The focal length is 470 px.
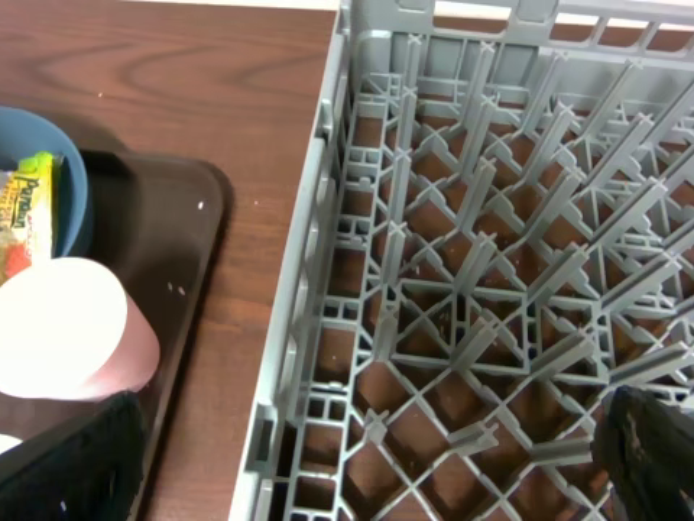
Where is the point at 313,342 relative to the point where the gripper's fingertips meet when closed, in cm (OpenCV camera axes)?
(-2.5, 1.8, 20.9)

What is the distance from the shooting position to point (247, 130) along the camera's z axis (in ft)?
1.38

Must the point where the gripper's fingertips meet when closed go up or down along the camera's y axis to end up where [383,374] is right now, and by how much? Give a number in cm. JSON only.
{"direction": "down", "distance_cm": 4.2}

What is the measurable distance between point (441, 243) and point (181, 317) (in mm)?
198

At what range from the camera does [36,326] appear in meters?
0.25

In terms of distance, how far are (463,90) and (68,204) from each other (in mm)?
341

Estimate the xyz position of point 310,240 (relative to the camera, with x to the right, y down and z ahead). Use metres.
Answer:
(-0.021, -0.011, 0.272)

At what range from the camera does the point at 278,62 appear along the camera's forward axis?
17.97 inches

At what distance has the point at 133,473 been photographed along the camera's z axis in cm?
9.4

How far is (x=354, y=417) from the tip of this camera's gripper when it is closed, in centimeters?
21.2

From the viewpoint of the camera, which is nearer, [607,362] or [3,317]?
[3,317]

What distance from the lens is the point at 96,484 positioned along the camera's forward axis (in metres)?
0.08

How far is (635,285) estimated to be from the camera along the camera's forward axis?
11.36 inches

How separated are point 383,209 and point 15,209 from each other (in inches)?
10.89

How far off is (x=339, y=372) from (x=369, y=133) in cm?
20.7

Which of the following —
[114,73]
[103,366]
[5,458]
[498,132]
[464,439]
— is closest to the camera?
[5,458]

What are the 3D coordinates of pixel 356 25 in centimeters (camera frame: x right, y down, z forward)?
(0.8, -18.7, 37.2)

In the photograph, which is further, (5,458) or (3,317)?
(3,317)

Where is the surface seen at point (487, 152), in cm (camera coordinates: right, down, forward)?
(11.7, -8.9, 38.4)

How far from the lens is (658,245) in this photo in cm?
34.6

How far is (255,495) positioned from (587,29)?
0.44m

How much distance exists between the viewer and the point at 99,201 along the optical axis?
15.19 inches

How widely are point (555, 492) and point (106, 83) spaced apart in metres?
0.50

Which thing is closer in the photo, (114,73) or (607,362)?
(607,362)

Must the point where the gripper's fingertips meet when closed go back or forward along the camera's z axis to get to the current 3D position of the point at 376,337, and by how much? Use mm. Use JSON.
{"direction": "forward", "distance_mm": 196}

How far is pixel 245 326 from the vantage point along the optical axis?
1.117 feet

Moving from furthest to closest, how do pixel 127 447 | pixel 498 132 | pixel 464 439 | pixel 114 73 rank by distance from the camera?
pixel 114 73, pixel 498 132, pixel 464 439, pixel 127 447
